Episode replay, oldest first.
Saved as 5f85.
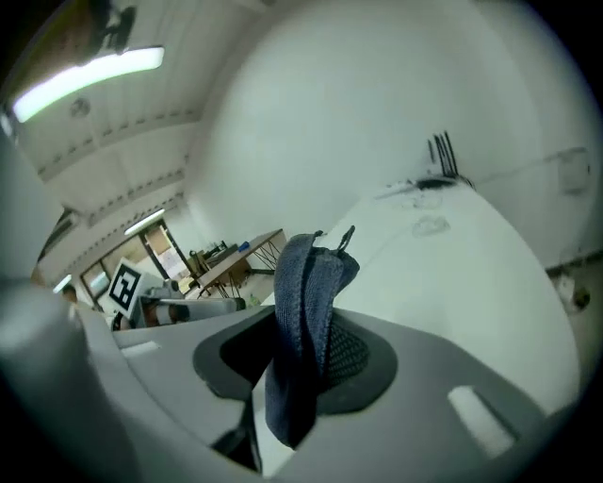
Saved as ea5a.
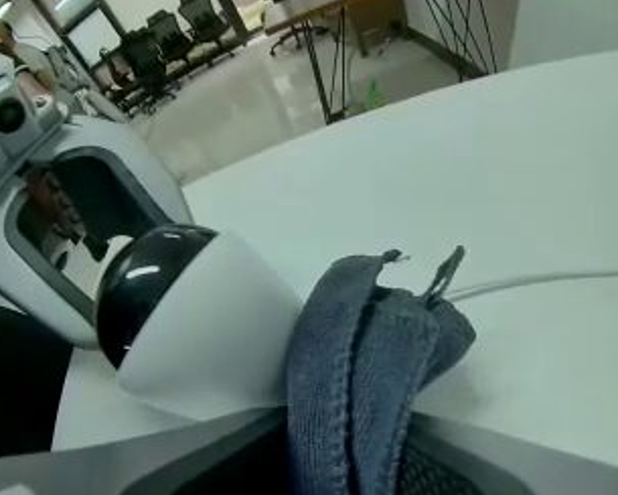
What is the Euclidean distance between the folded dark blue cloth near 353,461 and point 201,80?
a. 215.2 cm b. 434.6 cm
b.
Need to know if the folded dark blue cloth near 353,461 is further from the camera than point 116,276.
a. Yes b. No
b.
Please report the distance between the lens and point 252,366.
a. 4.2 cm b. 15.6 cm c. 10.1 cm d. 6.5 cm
c.
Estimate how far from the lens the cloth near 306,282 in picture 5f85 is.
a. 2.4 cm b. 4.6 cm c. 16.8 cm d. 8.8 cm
d.
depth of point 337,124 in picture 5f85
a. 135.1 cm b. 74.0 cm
b.
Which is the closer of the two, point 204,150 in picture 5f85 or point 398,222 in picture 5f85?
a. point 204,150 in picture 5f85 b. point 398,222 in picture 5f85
b.
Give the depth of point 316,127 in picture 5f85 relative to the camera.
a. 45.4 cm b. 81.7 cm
b.
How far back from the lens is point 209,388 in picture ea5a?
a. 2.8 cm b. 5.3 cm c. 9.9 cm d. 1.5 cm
c.
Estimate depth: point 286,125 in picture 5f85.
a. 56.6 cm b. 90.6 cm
b.
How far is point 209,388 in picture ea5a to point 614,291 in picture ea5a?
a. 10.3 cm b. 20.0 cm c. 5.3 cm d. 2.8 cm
b.
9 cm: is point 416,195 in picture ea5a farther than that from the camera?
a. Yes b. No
a.
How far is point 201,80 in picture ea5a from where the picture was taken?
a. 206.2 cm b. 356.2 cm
b.
